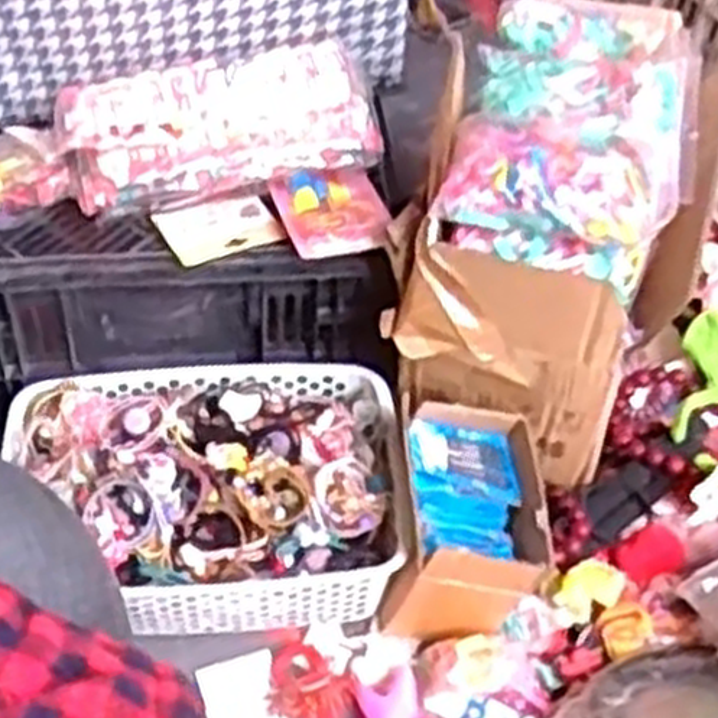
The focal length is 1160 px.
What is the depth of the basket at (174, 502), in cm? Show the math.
Endpoints: (0, 454), (401, 454)
Real size ≈ 30.5 cm
Size in the image = 401 - 0 = 401 px
Depth = focal length * real size / size in the image = 1160 * 30.5 / 401 = 88.2 cm
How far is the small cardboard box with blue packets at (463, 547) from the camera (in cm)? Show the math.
Endpoints: (461, 407), (461, 636)
Real size ≈ 16.7 cm
Size in the image = 636 - 407 = 229 px
Depth = focal length * real size / size in the image = 1160 * 16.7 / 229 = 84.6 cm
